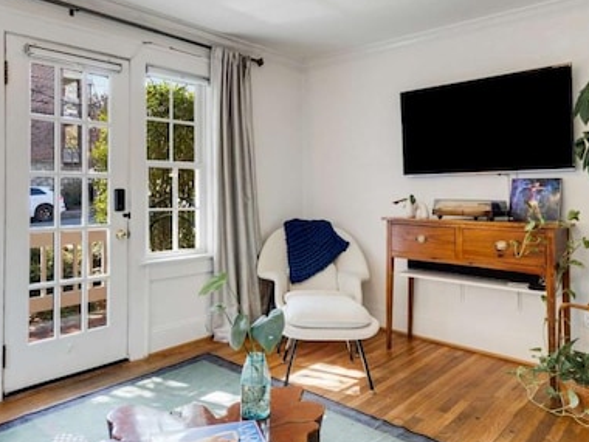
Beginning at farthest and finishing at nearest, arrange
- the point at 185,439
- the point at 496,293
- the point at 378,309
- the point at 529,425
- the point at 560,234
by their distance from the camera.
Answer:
1. the point at 378,309
2. the point at 496,293
3. the point at 560,234
4. the point at 529,425
5. the point at 185,439

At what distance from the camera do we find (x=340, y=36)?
360cm

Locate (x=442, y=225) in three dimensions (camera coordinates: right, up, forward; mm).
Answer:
(983, -26, 3119)

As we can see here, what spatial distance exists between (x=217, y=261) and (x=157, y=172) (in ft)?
2.63

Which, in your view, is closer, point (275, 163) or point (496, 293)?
point (496, 293)

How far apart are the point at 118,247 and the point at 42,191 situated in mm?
589

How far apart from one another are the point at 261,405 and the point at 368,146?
110 inches

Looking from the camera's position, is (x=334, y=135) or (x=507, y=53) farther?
(x=334, y=135)

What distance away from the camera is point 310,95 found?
14.1 feet

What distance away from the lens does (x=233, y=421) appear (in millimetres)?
1587

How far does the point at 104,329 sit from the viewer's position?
3.07 metres

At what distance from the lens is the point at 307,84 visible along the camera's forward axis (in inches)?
170

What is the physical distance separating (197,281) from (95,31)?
1.87m

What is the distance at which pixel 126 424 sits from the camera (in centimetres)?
152

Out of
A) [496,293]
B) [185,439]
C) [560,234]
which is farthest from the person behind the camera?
[496,293]

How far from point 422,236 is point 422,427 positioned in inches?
50.1

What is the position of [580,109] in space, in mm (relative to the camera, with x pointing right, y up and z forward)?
(1497, 588, 2436)

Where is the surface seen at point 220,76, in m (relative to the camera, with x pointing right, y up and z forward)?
(-0.56, 1.11, 3.53)

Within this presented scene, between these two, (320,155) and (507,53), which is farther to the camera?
(320,155)

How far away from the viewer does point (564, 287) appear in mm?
2957

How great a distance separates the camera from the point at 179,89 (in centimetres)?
349

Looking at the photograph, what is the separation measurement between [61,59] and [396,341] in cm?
302

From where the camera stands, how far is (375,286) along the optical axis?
3959mm
